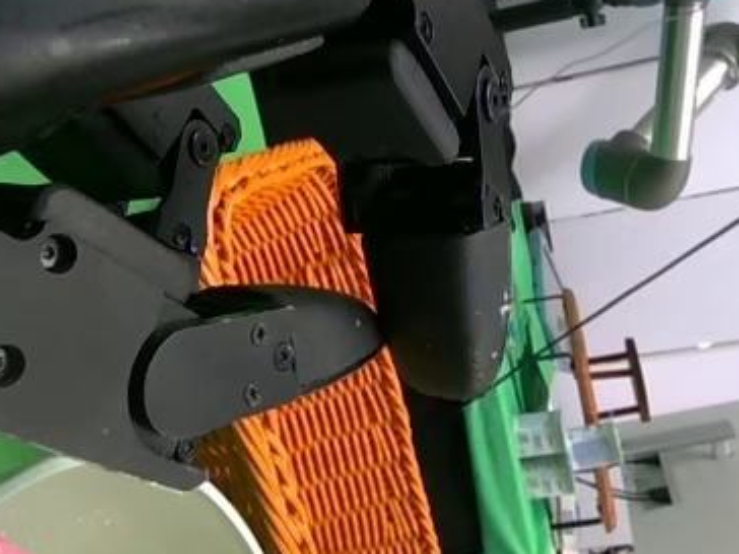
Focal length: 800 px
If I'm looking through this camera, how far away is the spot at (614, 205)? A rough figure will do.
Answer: ~1956 mm
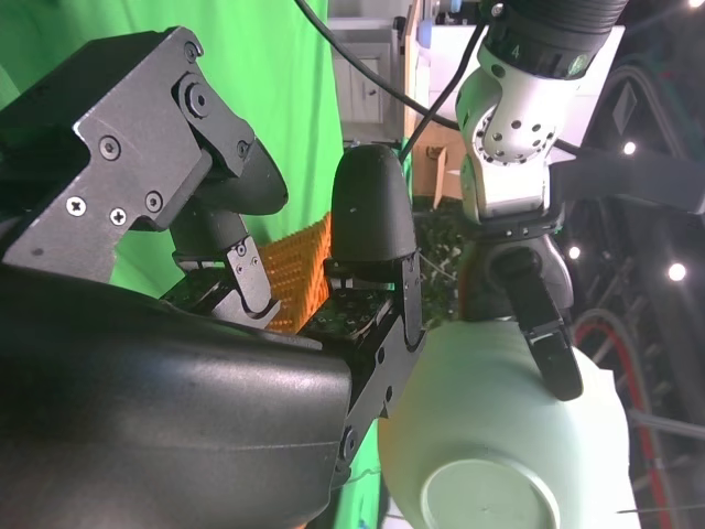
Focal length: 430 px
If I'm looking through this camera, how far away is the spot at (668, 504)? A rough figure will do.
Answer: ~3327 mm
